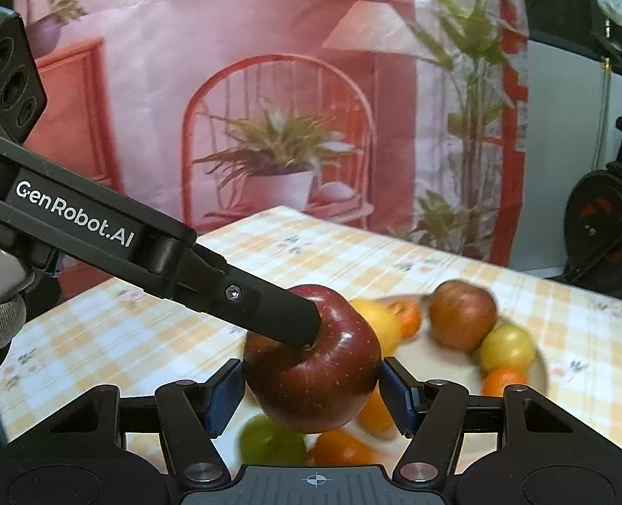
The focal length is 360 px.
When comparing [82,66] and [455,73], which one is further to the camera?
[455,73]

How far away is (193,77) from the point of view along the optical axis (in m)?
0.619

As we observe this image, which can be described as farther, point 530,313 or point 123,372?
point 530,313

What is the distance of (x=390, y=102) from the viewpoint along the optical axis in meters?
0.751

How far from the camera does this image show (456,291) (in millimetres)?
293

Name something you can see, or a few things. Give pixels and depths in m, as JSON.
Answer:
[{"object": "green apple", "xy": [270, 442], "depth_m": 0.200}, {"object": "orange", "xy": [339, 449], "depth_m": 0.192}]

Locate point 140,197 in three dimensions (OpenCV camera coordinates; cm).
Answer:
(-34.1, -11.6, 67.7)

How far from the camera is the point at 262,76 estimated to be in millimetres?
656

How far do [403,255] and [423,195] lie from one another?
0.422m

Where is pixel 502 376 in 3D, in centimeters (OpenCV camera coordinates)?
(14.0, 8.8, 22.9)

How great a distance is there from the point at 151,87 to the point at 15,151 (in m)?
0.652

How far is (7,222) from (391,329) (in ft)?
0.851

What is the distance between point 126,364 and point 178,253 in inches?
11.38

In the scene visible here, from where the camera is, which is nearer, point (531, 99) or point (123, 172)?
point (123, 172)

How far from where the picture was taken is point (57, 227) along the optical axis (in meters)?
0.073

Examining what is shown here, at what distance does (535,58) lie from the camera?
3.605 ft

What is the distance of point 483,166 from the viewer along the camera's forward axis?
0.880 m

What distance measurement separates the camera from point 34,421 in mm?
233
